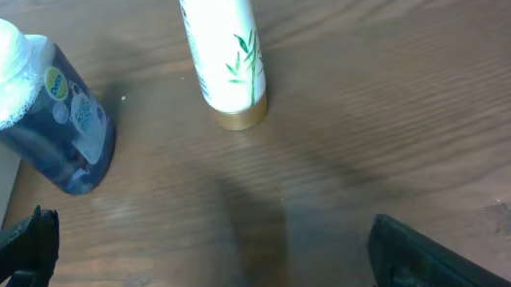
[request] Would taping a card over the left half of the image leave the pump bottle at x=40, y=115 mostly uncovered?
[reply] No
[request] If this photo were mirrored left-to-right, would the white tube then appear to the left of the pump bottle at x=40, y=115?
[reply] Yes
